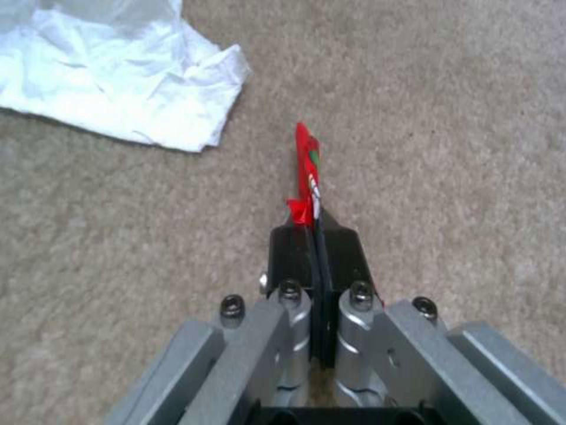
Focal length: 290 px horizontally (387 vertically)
<question>What's the camera depth reading for point (x=543, y=93)? In millimetres, please.</question>
<answer>In camera coordinates, point (x=543, y=93) has a depth of 182 millimeters.</answer>
<question>What is the distance between the camera and point (x=99, y=32)? In millimetres, please.</question>
<answer>From the look of it, point (x=99, y=32) is 146 millimeters from the camera.</answer>
<question>Which one's nearer, point (x=160, y=307) or the crumpled white tissue located at (x=118, y=89)?</question>
<answer>Of point (x=160, y=307) and the crumpled white tissue located at (x=118, y=89), the one in front from the camera's view is point (x=160, y=307).</answer>
<question>Please report the distance between the lens and the small red wrapper scrap located at (x=308, y=166). In millimetres, please.</question>
<answer>The depth at the small red wrapper scrap located at (x=308, y=166) is 134 millimeters.</answer>
